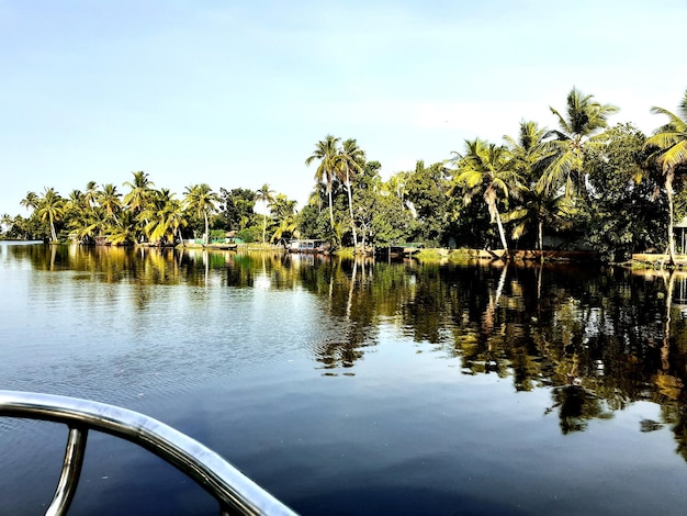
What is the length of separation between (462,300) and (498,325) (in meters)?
5.46

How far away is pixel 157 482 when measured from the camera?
5609 millimetres

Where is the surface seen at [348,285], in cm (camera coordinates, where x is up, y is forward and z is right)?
(-134, 2577, 24)

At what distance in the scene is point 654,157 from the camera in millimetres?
32938

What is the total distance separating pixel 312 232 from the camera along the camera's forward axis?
7000 cm

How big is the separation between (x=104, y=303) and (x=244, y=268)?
20586 millimetres

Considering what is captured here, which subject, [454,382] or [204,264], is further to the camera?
[204,264]

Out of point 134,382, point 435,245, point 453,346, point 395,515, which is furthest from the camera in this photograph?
point 435,245

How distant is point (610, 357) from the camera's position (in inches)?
438

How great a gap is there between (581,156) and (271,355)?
3629cm

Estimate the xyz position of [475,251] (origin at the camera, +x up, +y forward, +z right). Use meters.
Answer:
(0.57, 50.34, 12.38)

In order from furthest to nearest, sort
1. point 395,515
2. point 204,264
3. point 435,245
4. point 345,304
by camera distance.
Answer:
point 435,245, point 204,264, point 345,304, point 395,515

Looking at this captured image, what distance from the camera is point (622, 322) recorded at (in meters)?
15.4

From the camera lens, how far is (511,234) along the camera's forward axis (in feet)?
161

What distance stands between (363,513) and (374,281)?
76.4 ft

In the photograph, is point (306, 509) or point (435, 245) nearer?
point (306, 509)

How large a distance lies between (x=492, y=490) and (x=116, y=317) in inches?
507

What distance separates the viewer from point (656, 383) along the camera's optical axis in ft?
30.2

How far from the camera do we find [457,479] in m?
5.70

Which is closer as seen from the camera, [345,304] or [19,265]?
[345,304]

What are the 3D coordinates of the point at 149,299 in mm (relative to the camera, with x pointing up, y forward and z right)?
(-1520, 19859, -7155)

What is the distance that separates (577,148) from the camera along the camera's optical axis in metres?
40.8

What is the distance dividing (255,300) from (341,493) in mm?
15090
